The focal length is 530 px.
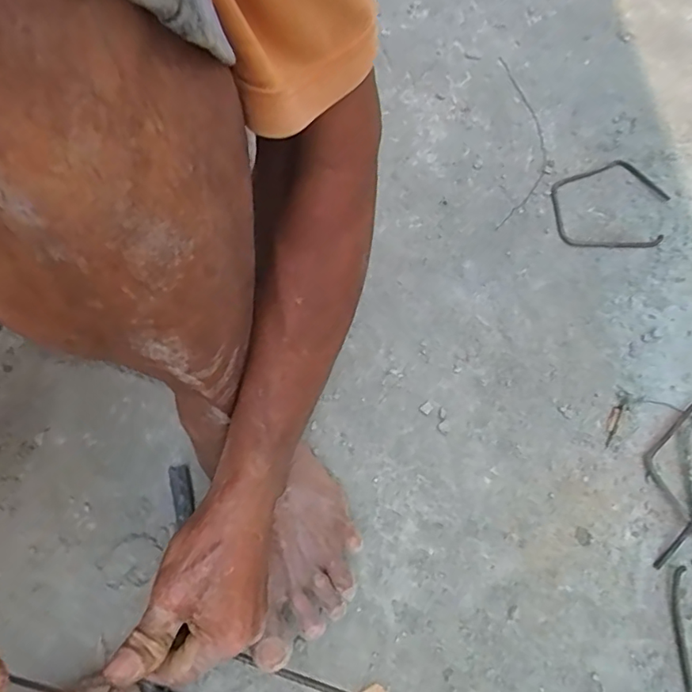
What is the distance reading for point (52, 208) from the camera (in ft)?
0.36

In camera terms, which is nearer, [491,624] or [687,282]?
[491,624]

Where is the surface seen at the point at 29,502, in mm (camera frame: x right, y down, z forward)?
(-266, 131, 448)

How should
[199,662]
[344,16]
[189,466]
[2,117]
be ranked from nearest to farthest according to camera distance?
[2,117], [344,16], [199,662], [189,466]

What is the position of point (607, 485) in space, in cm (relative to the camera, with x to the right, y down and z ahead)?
(21.7, 11.6, 44.2)

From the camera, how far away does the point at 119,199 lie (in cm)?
12.3

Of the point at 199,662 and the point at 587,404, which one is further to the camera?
the point at 587,404

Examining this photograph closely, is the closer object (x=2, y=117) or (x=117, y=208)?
(x=2, y=117)

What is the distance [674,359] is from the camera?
0.48 meters

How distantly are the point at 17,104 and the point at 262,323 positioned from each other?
0.21 metres

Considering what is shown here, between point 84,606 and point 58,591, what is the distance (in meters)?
0.03

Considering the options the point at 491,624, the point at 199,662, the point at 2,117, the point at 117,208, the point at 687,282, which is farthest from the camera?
the point at 687,282

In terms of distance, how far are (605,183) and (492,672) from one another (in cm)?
47.9

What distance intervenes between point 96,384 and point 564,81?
24.69 inches

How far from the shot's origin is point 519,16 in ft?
2.22

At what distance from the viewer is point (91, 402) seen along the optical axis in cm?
47.7

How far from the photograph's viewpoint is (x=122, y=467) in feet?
1.49

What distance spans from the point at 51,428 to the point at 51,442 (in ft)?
0.04

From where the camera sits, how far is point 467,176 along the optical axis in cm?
56.8

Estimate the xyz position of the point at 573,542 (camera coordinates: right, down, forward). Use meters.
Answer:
(0.181, 0.157, 0.424)

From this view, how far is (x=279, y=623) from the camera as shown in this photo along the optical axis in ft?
1.23

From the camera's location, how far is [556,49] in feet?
2.16

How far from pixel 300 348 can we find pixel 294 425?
0.172ft
